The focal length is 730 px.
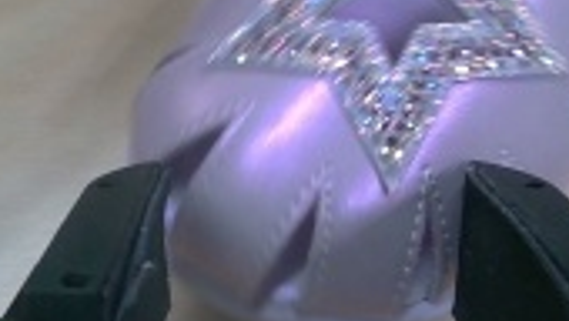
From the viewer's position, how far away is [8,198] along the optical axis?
13.3 centimetres

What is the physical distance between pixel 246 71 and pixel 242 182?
16mm

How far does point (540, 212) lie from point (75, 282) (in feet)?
0.175

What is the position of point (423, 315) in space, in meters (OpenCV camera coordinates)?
(0.020, 0.022, 0.104)

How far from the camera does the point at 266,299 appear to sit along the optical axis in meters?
0.101

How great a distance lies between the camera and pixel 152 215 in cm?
8.7

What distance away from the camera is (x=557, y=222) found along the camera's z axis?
8.4 centimetres

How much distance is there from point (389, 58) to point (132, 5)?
72 millimetres

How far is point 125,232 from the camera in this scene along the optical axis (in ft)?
0.265

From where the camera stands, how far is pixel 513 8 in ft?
0.354

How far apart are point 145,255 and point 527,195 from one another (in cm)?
4.7

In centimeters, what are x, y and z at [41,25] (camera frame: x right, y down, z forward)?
(-5.0, -2.8, 14.7)

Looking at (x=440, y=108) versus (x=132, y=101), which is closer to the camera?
(x=440, y=108)

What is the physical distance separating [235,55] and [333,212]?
1.02 inches

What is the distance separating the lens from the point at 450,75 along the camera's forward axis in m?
0.100

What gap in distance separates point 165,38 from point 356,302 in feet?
0.243

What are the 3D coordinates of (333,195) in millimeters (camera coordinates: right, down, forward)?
(7, 5, 102)

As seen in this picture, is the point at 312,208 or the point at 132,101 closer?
the point at 312,208

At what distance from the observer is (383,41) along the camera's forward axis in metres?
0.101

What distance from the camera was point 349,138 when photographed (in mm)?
95
